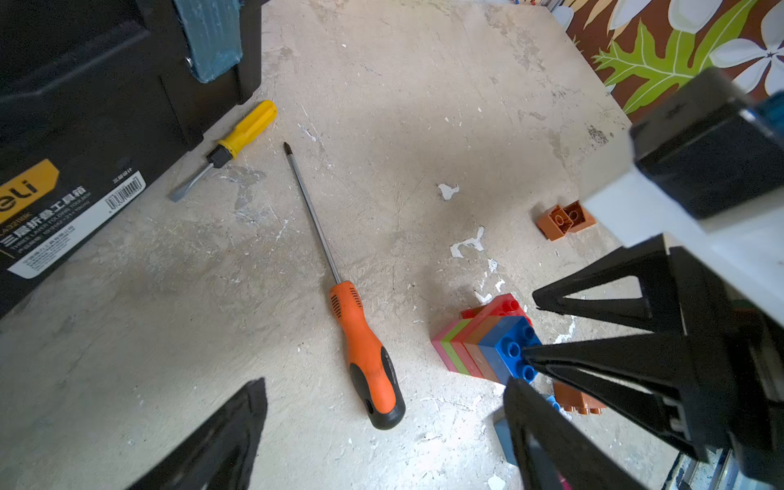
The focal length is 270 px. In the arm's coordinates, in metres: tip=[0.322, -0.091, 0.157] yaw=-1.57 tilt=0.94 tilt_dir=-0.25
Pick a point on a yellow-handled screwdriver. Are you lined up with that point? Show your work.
Yellow-handled screwdriver: at (237, 139)
Spot straight below the gripper: (331, 384)
Offset right in the image ≈ -0.104 m
Offset up in the image ≈ 0.188 m
Image right, in the arm's axes = (cos(yaw), sin(yaw)) = (cos(-1.57), sin(-1.57)) = (0.001, -1.000)
Image up, in the arm's axes = (-sin(yaw), cos(yaw)) = (1.000, 0.001)
Move = offset right × image right + offset up × image up = -0.104 × (0.001, -1.000) + 0.188 × (1.000, 0.001) = (0.188, 0.104) m
New position = tip + move = (0.322, -0.091) + (0.188, 0.104) = (0.510, 0.013) m
Distance to move = √(0.188² + 0.104²) = 0.215 m
Lined up (within 0.02 m)? 0.215 ≥ 0.02, so no
